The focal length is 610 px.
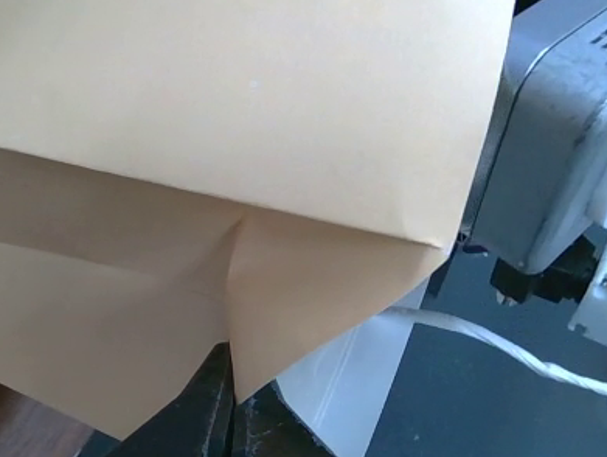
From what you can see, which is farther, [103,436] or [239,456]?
[103,436]

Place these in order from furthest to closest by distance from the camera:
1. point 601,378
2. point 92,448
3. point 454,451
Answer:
point 601,378 → point 454,451 → point 92,448

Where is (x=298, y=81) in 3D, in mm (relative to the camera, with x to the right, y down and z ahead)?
(-1, -21, 89)

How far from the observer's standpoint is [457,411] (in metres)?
0.474

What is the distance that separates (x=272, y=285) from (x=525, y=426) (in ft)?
1.628

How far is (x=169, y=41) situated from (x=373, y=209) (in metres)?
0.039

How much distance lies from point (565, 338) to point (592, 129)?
0.581m

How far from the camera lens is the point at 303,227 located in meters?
0.097

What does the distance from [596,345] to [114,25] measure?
2.218 feet

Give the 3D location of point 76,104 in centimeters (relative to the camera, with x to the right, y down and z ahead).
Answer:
(-3.4, -1.8, 8.9)

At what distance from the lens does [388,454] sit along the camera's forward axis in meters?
0.414

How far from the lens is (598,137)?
3.70 inches

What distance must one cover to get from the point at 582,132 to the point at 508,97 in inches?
0.59

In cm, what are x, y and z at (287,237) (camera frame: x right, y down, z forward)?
(-0.3, 0.2, 10.0)

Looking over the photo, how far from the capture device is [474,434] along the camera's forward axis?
47.9cm

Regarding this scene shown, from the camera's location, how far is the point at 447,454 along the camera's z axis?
454 mm

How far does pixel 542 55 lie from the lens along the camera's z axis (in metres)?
0.100

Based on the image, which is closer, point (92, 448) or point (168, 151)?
point (168, 151)

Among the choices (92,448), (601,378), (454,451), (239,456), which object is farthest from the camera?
(601,378)

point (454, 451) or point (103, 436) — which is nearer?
point (103, 436)

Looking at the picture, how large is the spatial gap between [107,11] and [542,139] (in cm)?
7.2

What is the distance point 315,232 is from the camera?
0.096 metres

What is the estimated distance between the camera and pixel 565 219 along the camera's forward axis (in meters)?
0.107
